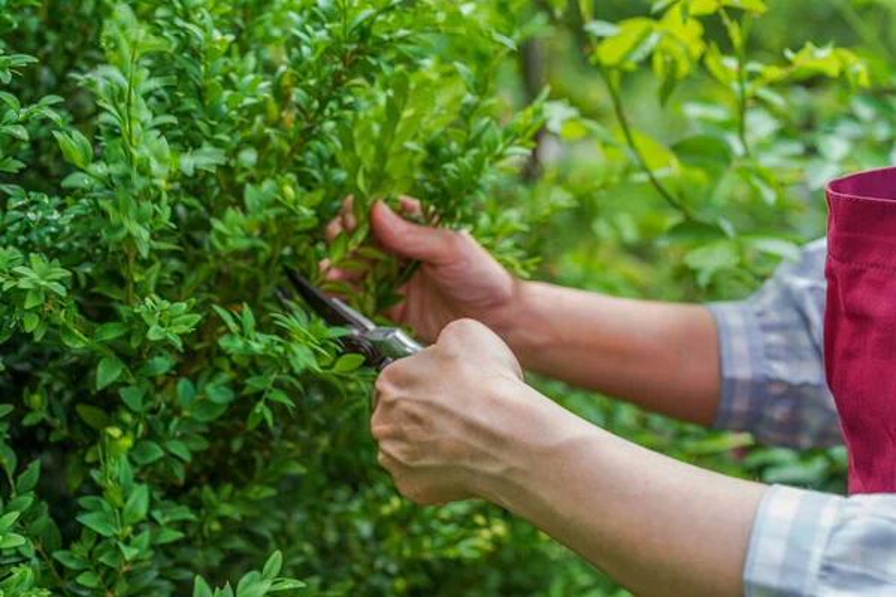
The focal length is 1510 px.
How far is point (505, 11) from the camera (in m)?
0.96
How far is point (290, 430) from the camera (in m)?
0.94
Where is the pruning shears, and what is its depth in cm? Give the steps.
Location: (356, 324)
Endpoints: (285, 272), (403, 357)
Size in pixels = sqrt((403 - 285)**2 + (357 - 272)**2) = 145 px
Real size ~ 8.5 cm
Distance from the camera = focal length * real size / size in pixels = 1510 * 8.5 / 145 = 88.5 cm
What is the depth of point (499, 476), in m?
0.80
